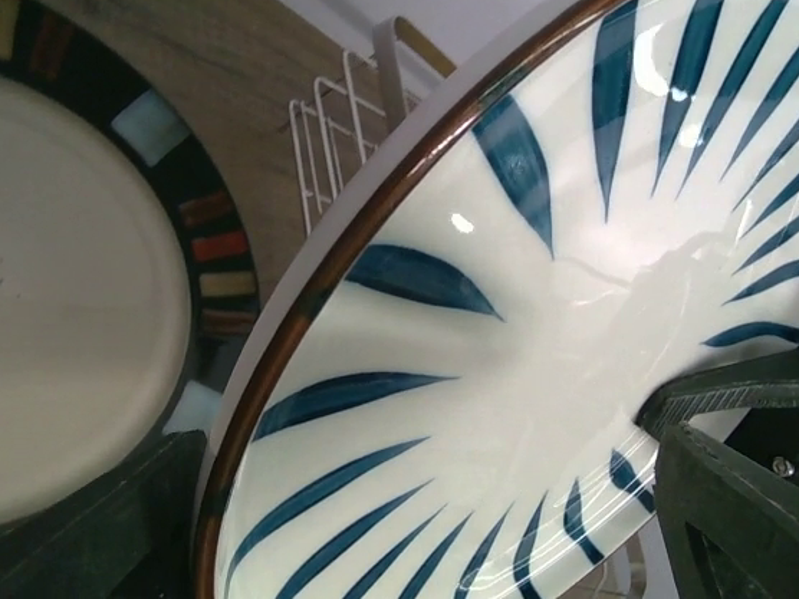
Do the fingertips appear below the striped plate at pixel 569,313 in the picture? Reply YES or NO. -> YES.
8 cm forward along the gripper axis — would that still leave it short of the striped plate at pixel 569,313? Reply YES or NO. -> NO
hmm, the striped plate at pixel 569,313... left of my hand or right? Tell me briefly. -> In this image, the striped plate at pixel 569,313 sits on the gripper's right.
